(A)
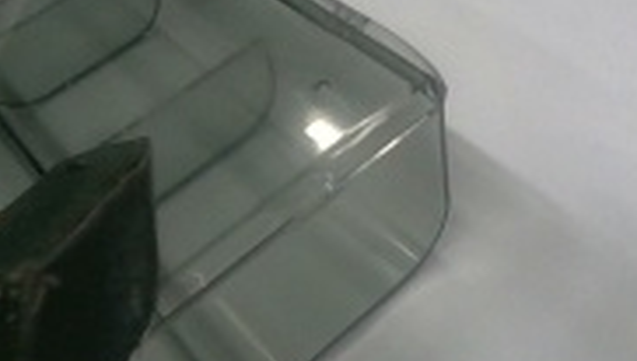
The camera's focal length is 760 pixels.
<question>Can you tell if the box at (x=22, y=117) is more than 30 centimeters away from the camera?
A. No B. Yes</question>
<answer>A. No</answer>
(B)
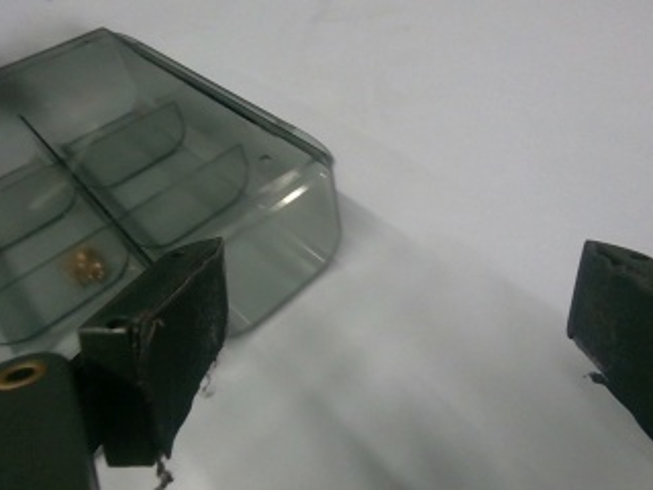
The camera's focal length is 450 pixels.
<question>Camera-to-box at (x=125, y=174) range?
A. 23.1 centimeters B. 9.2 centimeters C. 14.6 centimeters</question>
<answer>A. 23.1 centimeters</answer>
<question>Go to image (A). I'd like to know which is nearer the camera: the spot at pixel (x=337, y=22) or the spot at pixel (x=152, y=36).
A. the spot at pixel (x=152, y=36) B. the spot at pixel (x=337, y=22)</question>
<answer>B. the spot at pixel (x=337, y=22)</answer>
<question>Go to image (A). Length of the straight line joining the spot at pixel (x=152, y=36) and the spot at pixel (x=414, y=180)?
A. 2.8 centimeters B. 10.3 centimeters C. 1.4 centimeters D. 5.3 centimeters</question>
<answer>B. 10.3 centimeters</answer>
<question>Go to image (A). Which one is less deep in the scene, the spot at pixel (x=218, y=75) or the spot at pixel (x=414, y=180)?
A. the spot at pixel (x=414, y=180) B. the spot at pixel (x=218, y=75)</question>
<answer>A. the spot at pixel (x=414, y=180)</answer>
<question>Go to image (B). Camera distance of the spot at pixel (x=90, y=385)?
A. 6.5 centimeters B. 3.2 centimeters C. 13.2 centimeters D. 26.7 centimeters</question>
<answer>A. 6.5 centimeters</answer>
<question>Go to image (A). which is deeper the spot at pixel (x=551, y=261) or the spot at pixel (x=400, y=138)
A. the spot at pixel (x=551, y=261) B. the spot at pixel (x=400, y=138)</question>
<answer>A. the spot at pixel (x=551, y=261)</answer>
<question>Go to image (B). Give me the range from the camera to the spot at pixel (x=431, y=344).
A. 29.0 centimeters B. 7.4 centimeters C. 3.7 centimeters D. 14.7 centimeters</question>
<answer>D. 14.7 centimeters</answer>
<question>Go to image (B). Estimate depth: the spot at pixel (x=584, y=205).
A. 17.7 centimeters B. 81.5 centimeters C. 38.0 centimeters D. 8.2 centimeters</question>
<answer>A. 17.7 centimeters</answer>
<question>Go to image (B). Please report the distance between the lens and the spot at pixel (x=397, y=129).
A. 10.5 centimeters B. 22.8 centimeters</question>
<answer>B. 22.8 centimeters</answer>
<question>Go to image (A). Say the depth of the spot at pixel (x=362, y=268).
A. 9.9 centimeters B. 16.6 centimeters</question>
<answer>B. 16.6 centimeters</answer>
